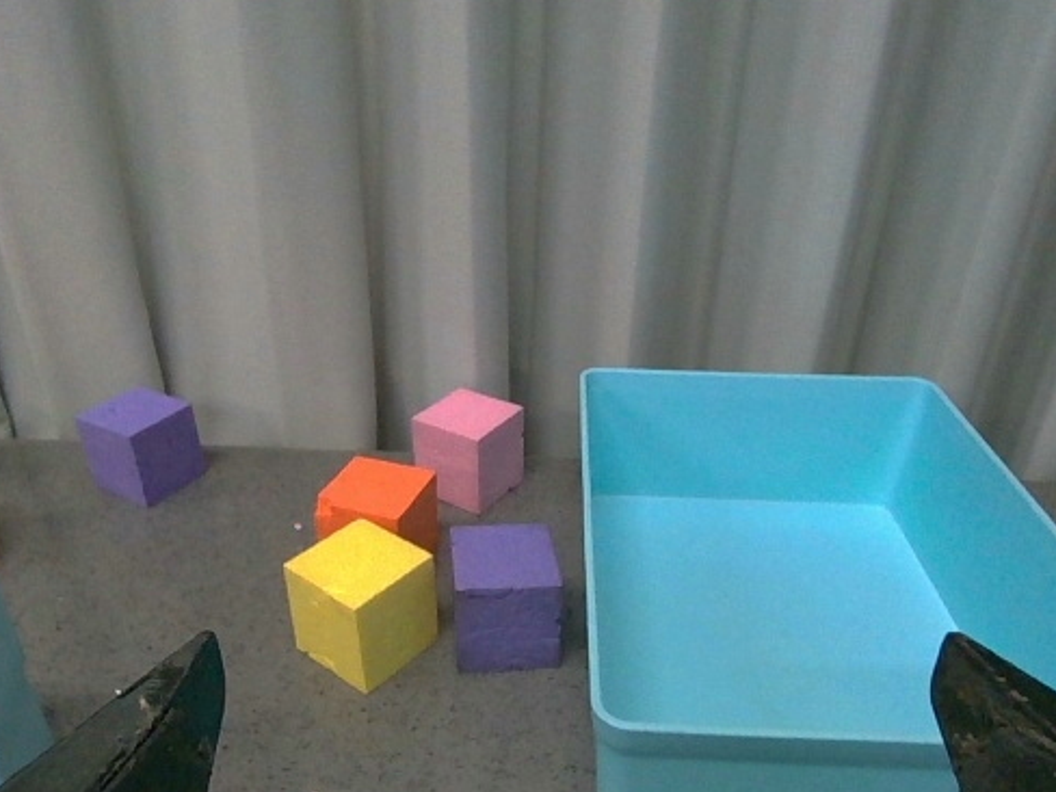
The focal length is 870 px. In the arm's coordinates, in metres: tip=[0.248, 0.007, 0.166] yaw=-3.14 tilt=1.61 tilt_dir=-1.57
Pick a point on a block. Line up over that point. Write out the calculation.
Block: at (362, 591)
Going straight down, the gripper lands: below the picture
Error right in the picture ≈ -0.082 m
Error up in the picture ≈ 0.287 m
Picture right, in the arm's axes = (cos(yaw), sin(yaw)) = (cos(-3.14), sin(-3.14)) = (-1.000, -0.002)
Picture up, in the arm's axes = (-sin(yaw), cos(yaw)) = (0.002, -1.000)
Move = error right × picture right + error up × picture up = -0.082 × (-1.000, -0.002) + 0.287 × (0.002, -1.000) = (0.083, -0.287) m
Goal = tip + move = (0.248, 0.007) + (0.083, -0.287) = (0.331, -0.280) m
Distance to move = √(0.083² + (-0.287)²) = 0.299 m
Lined up already (within 0.02 m)? 0.299 ≥ 0.02, so no
